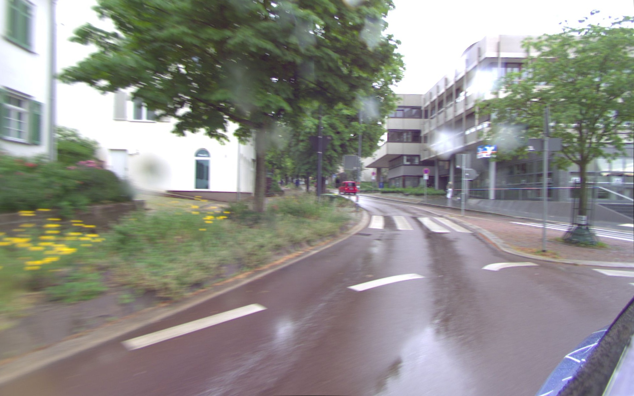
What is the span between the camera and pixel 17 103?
986cm

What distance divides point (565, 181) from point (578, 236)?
17856 millimetres

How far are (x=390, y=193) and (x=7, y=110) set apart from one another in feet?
128

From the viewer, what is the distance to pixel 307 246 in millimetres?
7914

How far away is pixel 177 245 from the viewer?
210 inches

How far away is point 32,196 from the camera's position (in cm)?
626

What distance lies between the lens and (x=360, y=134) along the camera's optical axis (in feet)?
69.2

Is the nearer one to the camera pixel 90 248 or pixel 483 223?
pixel 90 248

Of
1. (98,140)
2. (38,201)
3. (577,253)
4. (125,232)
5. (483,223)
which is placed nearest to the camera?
(125,232)

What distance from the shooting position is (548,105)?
8.96m

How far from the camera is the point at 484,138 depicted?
10.3 meters

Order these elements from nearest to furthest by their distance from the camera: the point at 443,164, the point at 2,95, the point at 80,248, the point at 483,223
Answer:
1. the point at 80,248
2. the point at 2,95
3. the point at 483,223
4. the point at 443,164

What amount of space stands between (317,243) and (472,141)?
88.3 feet

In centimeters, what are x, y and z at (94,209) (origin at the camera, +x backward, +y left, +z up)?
(-795, 529, -35)

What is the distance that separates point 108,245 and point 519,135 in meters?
11.7

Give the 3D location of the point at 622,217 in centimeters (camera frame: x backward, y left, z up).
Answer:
(-1721, -1624, -116)

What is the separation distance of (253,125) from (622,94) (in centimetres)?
959

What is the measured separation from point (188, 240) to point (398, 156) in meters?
49.9

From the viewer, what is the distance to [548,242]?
9.17 meters

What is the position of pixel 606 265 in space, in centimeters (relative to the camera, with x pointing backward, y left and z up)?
(-681, -611, -143)

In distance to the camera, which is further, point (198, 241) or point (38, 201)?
point (38, 201)

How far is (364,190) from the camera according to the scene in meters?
51.1

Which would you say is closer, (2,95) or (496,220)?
(2,95)
